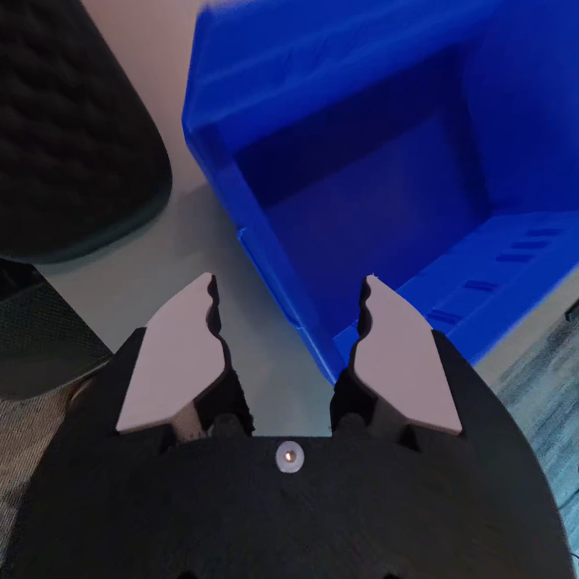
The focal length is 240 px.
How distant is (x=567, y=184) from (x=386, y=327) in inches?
11.31

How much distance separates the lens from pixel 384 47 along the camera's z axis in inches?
6.40

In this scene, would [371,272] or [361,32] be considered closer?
[361,32]

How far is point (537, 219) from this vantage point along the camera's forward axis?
0.249 m

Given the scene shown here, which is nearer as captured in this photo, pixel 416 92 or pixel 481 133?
pixel 416 92

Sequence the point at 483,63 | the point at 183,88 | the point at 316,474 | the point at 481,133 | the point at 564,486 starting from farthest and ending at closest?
the point at 564,486 > the point at 481,133 > the point at 483,63 > the point at 183,88 > the point at 316,474

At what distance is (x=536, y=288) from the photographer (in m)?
0.187

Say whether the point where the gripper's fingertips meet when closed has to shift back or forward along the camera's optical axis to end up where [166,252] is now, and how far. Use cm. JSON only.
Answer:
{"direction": "forward", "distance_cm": 3.6}

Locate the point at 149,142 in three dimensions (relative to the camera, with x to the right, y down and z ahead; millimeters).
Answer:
(-89, -93, 155)

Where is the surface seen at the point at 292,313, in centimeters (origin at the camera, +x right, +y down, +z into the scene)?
(0.2, 1.6, 16.3)

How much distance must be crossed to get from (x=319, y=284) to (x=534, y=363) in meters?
2.194

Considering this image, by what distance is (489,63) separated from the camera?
225mm

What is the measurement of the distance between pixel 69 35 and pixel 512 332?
1.704ft

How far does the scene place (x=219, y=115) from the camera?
131 millimetres

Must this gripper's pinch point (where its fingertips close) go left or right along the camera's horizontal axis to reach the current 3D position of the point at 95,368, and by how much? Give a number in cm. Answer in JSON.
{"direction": "left", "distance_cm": 19.1}

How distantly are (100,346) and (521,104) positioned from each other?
0.461 m

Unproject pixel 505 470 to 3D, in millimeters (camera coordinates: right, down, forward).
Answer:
(46, 39, 52)

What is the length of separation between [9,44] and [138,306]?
15.2cm

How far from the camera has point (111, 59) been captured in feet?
0.471

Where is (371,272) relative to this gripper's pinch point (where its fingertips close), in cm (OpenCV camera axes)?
(8.4, -0.9, 10.0)

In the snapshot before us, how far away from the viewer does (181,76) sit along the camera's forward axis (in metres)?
0.169

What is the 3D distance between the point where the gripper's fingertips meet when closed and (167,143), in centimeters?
13.0

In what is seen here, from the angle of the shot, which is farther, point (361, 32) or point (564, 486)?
point (564, 486)

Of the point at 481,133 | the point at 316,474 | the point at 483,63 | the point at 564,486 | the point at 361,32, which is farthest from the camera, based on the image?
the point at 564,486

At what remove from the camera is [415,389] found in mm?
68

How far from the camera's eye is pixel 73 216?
144mm

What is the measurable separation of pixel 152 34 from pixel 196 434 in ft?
0.775
